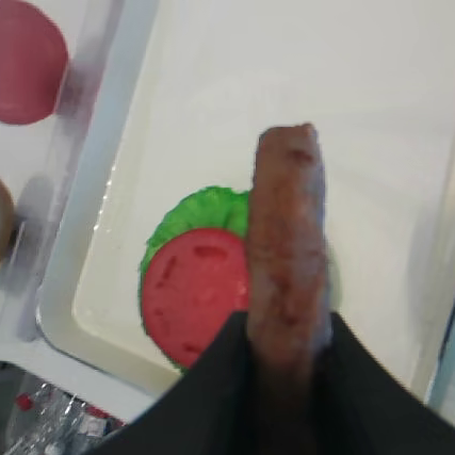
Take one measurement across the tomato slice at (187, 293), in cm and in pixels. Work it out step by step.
Actual span ~ 8.2 cm
Edges: (149, 334), (240, 240)
Span in pixels = sqrt((240 - 149)**2 + (334 - 240)**2) = 131 px
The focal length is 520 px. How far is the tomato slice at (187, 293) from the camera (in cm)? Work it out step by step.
Distance = focal length * actual span / span in pixels = 520 * 8.2 / 131 = 32.5 cm
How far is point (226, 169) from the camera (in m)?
0.336
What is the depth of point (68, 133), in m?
0.368
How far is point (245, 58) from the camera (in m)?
0.336
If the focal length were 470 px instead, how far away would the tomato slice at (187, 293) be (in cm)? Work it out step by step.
Distance = focal length * actual span / span in pixels = 470 * 8.2 / 131 = 29.4 cm
